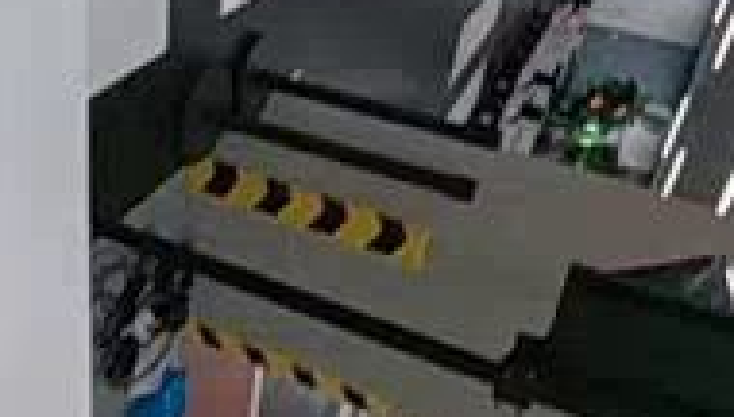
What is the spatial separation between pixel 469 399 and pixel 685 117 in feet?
37.786

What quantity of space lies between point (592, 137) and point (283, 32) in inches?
335.18

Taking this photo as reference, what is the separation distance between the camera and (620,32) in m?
14.779

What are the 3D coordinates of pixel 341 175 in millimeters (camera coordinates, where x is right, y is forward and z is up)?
(-92, 2808, 112)

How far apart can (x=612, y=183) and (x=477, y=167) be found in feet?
1.497

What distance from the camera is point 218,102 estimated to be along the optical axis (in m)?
2.646

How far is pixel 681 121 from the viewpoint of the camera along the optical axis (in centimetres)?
1341.8

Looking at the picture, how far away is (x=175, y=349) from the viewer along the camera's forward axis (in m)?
3.021

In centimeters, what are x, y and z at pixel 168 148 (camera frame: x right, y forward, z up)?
(-61.2, 251.0, 18.4)

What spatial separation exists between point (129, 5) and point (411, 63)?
3.574 metres

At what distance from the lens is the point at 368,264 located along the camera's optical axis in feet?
8.744

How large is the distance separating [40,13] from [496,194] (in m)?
2.429

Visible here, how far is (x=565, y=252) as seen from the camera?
105.17 inches

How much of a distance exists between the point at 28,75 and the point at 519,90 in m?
10.005

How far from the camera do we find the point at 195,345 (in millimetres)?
3223

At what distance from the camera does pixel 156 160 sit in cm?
246.0

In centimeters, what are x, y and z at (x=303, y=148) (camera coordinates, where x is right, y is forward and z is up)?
(-19.6, 249.6, 18.0)

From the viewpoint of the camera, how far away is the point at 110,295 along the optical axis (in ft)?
7.843
